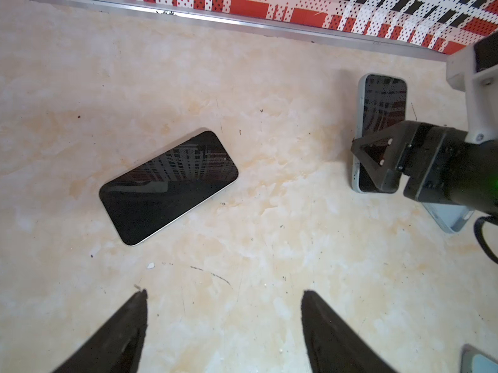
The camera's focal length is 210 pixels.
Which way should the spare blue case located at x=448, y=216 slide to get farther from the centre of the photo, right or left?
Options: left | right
right
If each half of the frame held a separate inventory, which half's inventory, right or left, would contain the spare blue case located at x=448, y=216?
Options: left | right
right
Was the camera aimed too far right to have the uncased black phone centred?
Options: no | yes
yes
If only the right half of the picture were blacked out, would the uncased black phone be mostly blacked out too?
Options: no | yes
no
